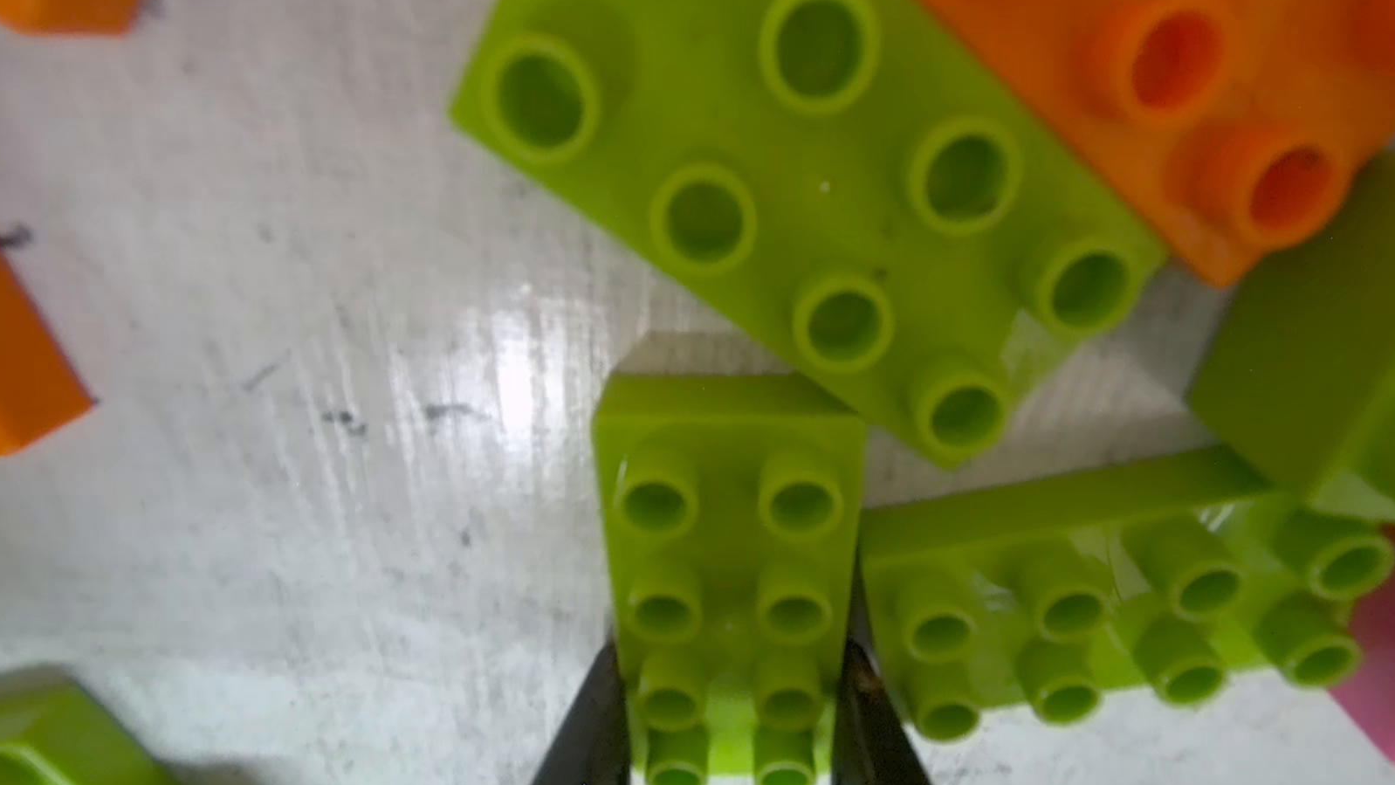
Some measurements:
- the lime-green brick width across: 1.3 inches.
- depth reading for the lime-green brick: 3.0 inches.
